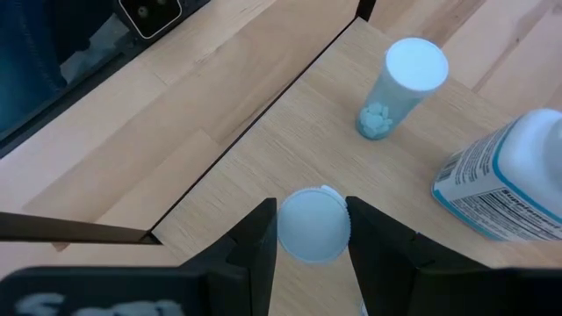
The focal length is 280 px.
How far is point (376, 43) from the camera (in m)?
0.193
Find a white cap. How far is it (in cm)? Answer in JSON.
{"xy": [313, 216], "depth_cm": 9.8}
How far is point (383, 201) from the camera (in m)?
0.162
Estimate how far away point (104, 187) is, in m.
0.210
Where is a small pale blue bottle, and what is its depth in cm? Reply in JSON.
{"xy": [414, 71], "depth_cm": 11.7}
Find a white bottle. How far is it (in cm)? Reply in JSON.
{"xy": [498, 180], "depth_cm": 11.4}
